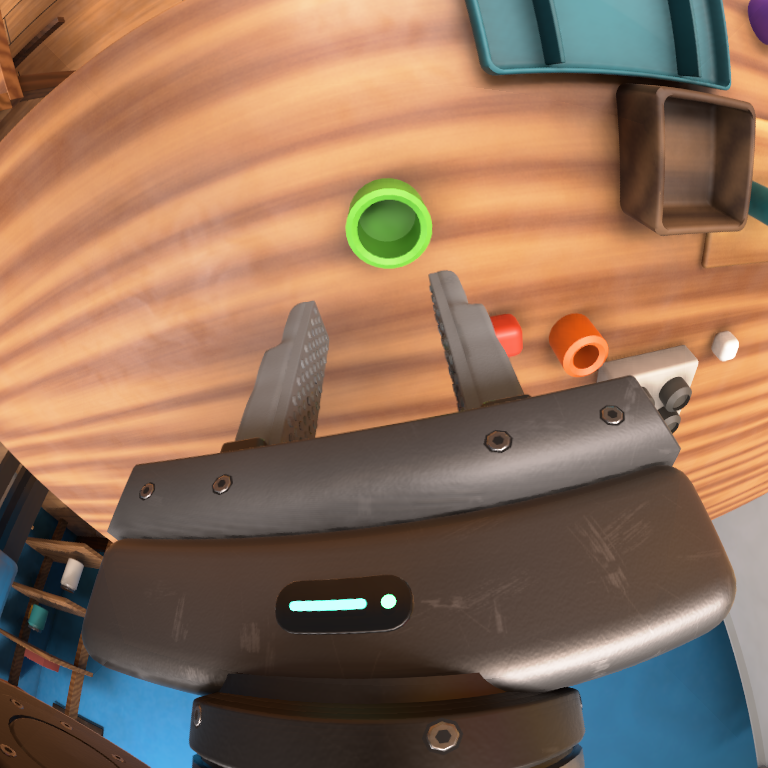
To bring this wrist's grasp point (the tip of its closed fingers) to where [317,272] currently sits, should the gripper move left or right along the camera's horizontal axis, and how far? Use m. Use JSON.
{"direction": "left", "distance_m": 0.040}

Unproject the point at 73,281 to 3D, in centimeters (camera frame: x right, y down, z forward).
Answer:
(-24.3, -8.0, 22.4)

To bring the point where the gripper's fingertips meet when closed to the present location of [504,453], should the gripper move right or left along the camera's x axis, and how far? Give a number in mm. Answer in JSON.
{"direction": "right", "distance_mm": 22}

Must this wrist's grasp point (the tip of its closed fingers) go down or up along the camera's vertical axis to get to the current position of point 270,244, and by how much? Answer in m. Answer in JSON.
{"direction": "up", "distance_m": 0.057}

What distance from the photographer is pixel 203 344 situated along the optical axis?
10.68 inches

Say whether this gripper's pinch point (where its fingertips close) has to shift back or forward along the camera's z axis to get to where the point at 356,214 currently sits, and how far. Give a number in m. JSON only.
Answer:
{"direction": "forward", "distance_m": 0.035}

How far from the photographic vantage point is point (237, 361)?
0.283 m

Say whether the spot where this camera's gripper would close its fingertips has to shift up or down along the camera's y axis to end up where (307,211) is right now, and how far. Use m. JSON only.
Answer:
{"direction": "up", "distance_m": 0.073}

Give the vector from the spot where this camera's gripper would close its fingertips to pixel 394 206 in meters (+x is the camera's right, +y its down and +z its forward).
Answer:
(0.009, -0.074, 0.060)

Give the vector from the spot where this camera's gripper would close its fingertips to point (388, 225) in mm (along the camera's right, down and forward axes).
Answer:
(6, -65, 68)

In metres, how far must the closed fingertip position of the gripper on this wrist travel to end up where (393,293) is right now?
0.106

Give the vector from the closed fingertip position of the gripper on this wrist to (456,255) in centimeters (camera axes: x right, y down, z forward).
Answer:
(4.9, -5.2, 8.3)

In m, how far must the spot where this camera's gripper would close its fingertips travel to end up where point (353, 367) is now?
0.144

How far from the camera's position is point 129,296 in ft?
0.783

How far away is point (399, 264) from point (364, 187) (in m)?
0.049

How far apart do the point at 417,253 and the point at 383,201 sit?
41 millimetres

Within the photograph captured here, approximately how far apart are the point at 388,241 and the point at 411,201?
0.151 feet

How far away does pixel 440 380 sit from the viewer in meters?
0.302

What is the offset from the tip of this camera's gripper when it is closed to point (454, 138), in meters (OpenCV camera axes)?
(0.043, -0.108, 0.034)

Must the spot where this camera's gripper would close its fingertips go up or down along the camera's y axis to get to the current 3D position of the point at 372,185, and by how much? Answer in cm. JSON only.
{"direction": "up", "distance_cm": 7.8}
